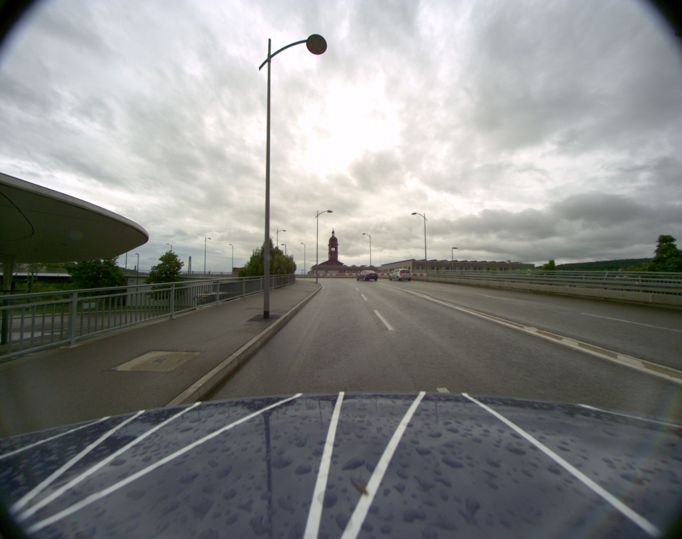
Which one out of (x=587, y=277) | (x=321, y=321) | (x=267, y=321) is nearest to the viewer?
(x=267, y=321)

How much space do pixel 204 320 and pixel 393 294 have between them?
1077 centimetres

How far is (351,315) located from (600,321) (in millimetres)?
7622

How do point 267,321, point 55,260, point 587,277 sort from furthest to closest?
point 55,260 > point 587,277 > point 267,321

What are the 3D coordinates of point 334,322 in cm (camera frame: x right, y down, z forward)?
(-25, 161, 776)

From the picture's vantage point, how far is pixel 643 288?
8927 millimetres

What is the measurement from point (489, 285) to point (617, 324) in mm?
11728

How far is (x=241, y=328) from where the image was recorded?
21.0 feet

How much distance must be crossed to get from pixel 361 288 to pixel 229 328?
14700mm

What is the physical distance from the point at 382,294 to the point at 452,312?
22.3 feet

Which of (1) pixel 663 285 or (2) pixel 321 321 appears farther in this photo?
(1) pixel 663 285

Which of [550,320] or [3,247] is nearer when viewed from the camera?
[550,320]

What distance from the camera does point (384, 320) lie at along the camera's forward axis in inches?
305

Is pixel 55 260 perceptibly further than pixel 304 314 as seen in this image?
Yes

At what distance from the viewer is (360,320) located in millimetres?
7942

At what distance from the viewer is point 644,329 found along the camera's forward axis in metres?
6.30

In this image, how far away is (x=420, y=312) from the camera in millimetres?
8992

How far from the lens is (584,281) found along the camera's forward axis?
1319 centimetres

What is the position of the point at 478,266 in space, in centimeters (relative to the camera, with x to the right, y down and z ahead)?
(4192, -184, 7382)

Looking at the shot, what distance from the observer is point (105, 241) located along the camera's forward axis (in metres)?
13.6

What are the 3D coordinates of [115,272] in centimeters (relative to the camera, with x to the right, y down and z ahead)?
(-4038, 3, 4264)

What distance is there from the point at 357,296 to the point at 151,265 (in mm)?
47621

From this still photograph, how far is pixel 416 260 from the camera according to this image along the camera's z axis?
2697 inches
